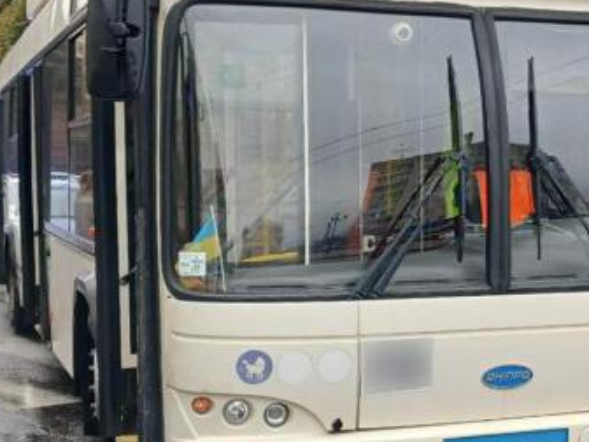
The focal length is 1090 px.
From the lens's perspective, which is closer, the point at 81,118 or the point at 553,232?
the point at 553,232

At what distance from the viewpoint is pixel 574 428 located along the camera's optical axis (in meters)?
4.44

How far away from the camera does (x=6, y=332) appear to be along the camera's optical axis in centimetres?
1141

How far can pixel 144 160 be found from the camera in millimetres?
4297

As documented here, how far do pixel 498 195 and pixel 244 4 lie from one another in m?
1.26

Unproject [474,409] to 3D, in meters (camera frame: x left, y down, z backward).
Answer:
(-0.72, 0.76, -4.34)

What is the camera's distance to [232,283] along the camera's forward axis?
4123 mm

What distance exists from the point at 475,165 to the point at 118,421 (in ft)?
6.46

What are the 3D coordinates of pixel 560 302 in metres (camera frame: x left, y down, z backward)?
(-1.08, 0.33, -4.39)

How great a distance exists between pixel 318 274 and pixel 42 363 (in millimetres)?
5947

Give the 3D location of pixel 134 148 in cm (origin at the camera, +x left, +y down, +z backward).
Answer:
(66, -30, -450)

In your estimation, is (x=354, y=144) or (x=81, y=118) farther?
(x=81, y=118)

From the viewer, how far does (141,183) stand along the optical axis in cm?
434

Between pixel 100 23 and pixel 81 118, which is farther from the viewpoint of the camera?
pixel 81 118

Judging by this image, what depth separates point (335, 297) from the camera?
4150mm

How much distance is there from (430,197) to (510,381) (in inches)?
32.1

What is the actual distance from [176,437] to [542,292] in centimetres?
158

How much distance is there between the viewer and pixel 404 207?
4.28m

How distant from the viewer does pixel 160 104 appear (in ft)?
13.7

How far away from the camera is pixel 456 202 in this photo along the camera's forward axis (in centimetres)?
432

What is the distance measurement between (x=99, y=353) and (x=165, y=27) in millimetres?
1653
